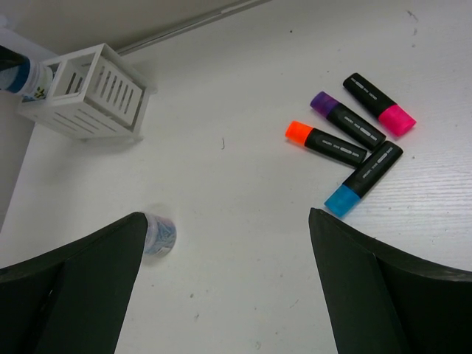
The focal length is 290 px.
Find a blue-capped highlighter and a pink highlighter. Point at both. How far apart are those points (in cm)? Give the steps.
Blue-capped highlighter: pixel (363, 180), depth ≈ 32.8 cm
Pink highlighter: pixel (389, 113), depth ≈ 33.8 cm
Difference across the image ≈ 8.5 cm
Depth difference = 33.8 - 32.8 = 1.0 cm
Total distance = √(difference across the image² + depth difference²) = √(8.5² + 1.0²) = 8.6 cm
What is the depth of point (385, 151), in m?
0.329
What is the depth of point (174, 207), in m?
0.452
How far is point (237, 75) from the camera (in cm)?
48.3
